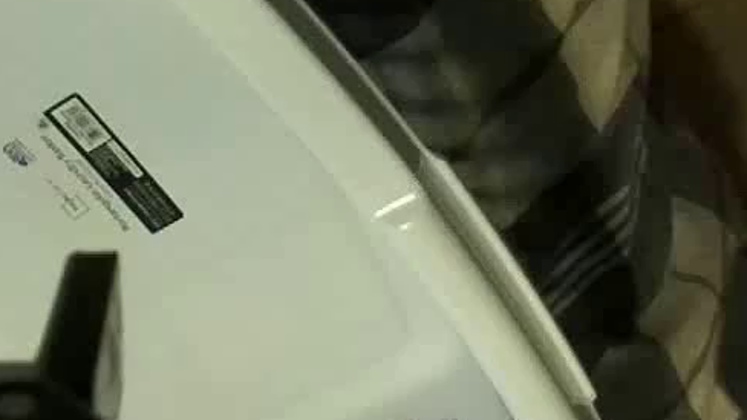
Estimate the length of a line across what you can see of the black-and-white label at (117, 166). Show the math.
True size ~ 9.8 cm
Edges: (60, 102), (168, 223)
Size in pixels = sqrt((168 - 60)**2 + (223 - 102)**2) = 162 px
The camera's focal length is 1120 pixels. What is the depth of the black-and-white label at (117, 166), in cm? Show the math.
Depth = focal length * true size / size in pixels = 1120 * 9.8 / 162 = 67.8 cm
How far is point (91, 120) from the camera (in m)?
0.623
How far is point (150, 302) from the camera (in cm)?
69.4
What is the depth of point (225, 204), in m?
0.651
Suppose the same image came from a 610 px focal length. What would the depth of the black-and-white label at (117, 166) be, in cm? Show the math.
Depth = focal length * true size / size in pixels = 610 * 9.8 / 162 = 36.9 cm
